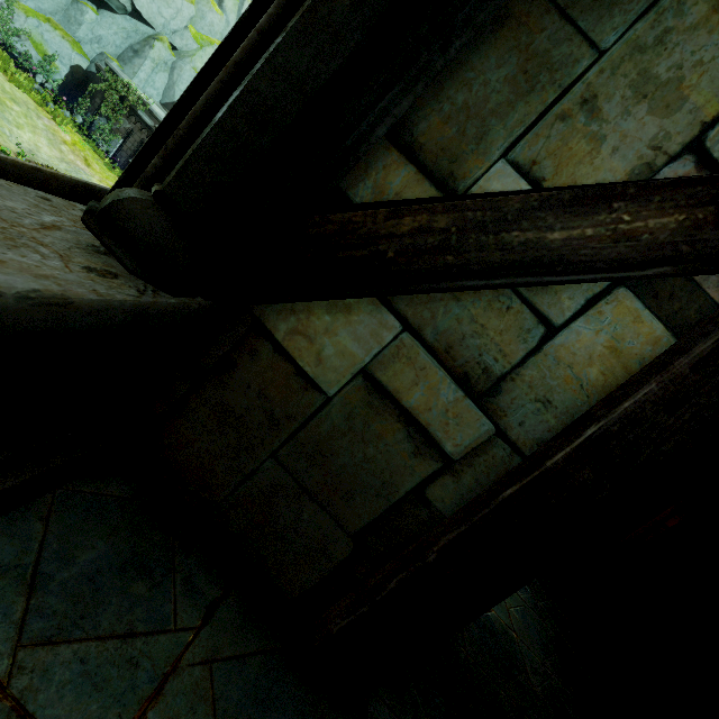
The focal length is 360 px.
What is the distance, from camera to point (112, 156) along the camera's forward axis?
70.4 ft

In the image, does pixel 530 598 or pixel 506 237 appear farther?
pixel 530 598

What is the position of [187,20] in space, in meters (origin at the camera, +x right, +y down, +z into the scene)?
(-10.92, -21.45, 22.77)

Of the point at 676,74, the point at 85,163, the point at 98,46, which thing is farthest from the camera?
the point at 98,46

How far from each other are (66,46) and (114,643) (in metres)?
31.6

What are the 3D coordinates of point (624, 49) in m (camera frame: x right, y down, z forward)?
(0.87, -1.02, 1.18)

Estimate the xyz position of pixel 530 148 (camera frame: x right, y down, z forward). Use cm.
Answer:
(60, -74, 126)

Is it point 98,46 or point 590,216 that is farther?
point 98,46

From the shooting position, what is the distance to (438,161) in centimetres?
131

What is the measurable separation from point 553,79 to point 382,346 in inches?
42.9

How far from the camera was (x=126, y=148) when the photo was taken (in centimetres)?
2114

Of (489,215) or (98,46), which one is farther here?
(98,46)

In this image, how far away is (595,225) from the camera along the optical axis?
1.27 metres

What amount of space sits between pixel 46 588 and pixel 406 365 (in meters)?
1.39

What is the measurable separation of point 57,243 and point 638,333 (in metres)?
1.94

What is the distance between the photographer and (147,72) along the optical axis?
22.7 metres

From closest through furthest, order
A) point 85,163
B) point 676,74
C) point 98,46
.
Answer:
point 676,74, point 85,163, point 98,46

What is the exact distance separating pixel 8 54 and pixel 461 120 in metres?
28.8

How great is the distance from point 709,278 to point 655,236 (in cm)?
25

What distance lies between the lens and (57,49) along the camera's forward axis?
20625 mm

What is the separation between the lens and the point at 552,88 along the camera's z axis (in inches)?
48.3

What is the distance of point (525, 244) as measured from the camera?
1.31m

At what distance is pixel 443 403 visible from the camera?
1464mm
